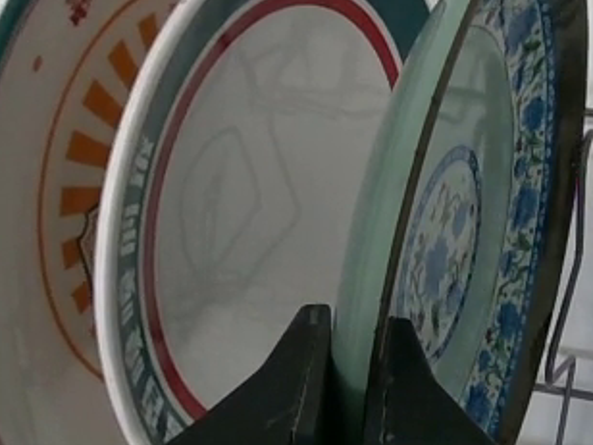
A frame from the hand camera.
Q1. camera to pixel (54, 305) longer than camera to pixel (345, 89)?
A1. no

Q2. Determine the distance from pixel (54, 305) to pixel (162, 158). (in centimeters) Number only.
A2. 4.3

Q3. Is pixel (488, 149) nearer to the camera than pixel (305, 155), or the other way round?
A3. pixel (488, 149)

